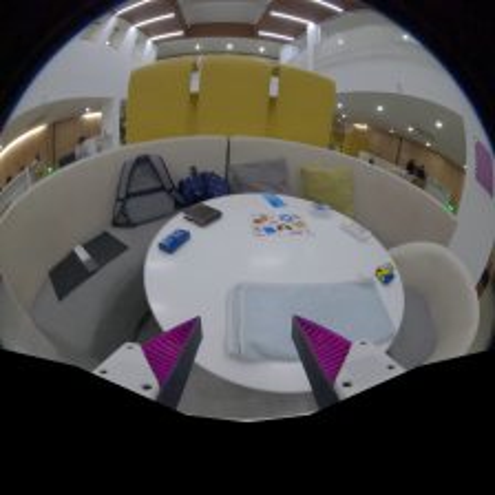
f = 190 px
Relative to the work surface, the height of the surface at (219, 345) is 0 centimetres.
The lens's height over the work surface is 34 centimetres.
